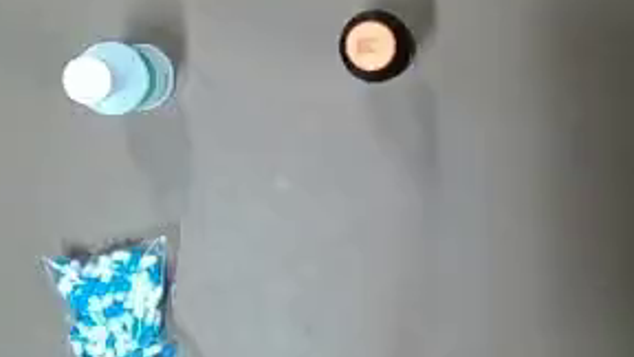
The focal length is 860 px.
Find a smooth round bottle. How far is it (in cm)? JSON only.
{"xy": [119, 80], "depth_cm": 52.7}
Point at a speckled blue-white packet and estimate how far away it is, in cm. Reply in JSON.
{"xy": [130, 327], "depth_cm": 61.6}
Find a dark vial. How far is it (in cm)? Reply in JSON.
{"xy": [375, 49], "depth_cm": 51.0}
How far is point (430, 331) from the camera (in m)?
0.619
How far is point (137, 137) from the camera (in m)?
0.611
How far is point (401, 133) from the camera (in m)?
0.605
